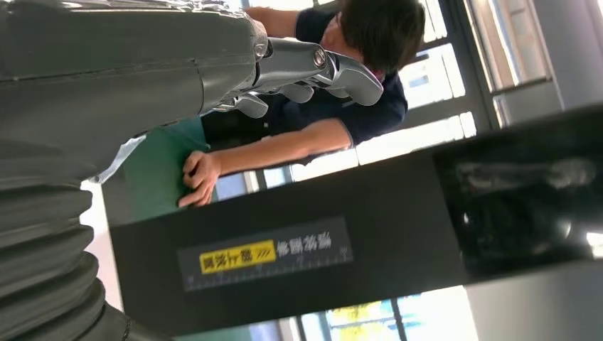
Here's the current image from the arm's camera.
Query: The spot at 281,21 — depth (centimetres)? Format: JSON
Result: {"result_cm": 78.4}
